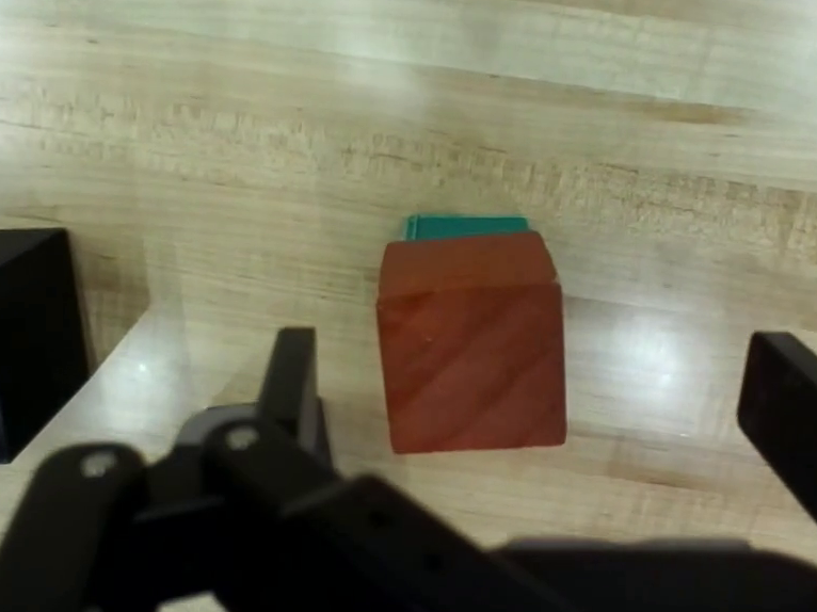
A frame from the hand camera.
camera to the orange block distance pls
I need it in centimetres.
20.4

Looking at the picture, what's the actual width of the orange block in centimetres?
4.8

